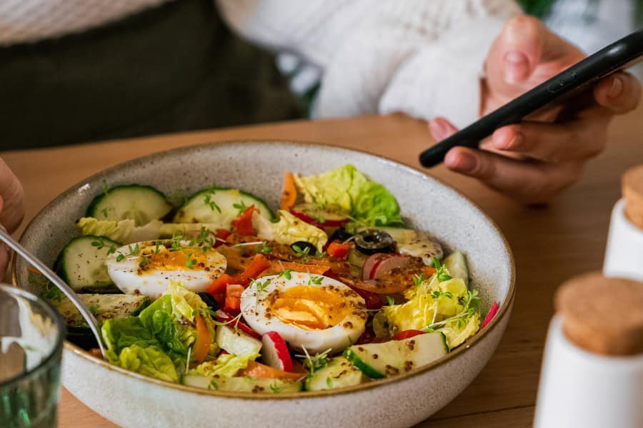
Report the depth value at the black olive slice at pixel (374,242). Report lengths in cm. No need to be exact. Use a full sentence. The range from the camera to the black olive slice at pixel (374,242) is 57 cm.
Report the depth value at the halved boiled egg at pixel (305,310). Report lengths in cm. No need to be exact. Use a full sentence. The range from the camera to the halved boiled egg at pixel (305,310) is 51 cm.
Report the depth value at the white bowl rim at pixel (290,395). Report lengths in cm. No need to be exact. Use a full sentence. The range from the camera to the white bowl rim at pixel (290,395) is 42 cm.
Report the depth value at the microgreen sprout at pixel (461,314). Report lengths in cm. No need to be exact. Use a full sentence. The range from the camera to the microgreen sprout at pixel (461,314) is 51 cm.
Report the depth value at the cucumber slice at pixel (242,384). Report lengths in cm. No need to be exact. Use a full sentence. The range from the camera to the cucumber slice at pixel (242,384) is 46 cm.
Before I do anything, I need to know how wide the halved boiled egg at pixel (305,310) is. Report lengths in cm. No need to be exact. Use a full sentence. The physical width of the halved boiled egg at pixel (305,310) comes out to 3 cm.
